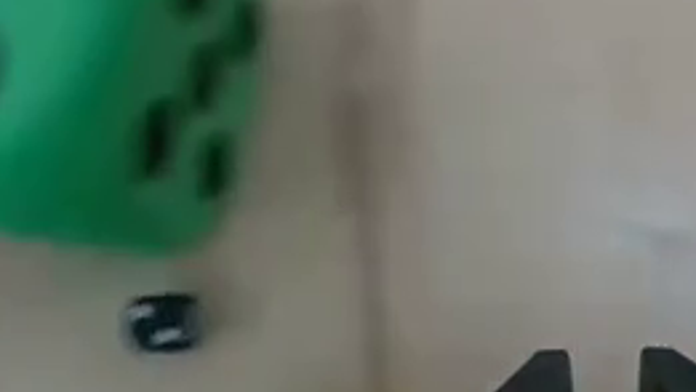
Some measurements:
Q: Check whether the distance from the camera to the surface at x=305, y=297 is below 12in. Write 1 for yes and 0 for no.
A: 1
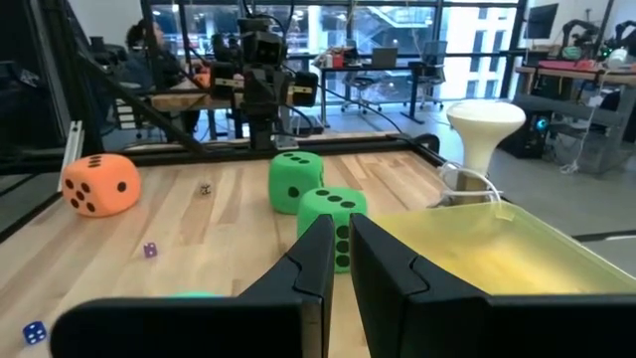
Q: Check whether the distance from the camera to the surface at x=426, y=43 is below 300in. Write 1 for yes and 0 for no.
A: 1
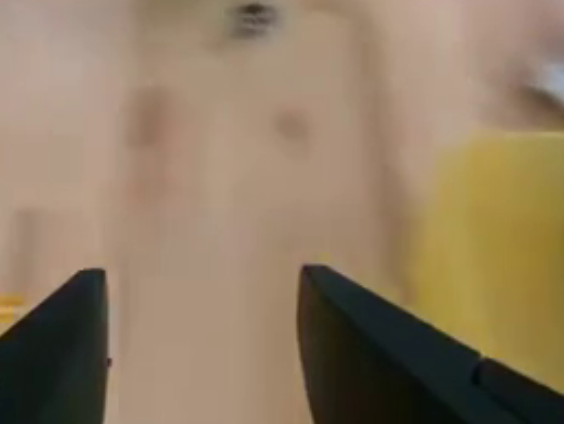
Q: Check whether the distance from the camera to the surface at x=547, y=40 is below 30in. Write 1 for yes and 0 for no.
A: 1
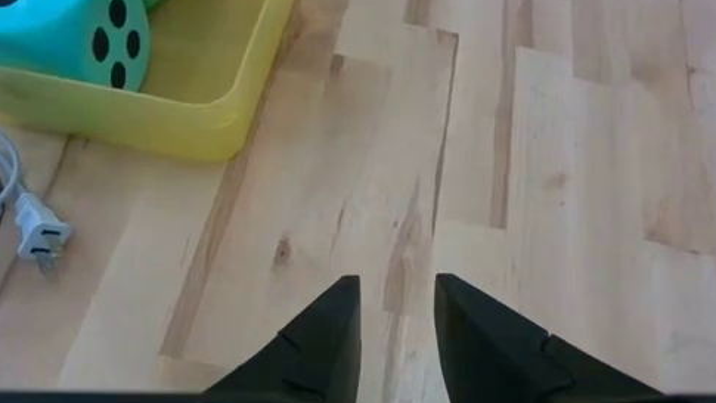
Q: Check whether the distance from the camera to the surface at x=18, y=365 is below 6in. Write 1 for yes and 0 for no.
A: 0
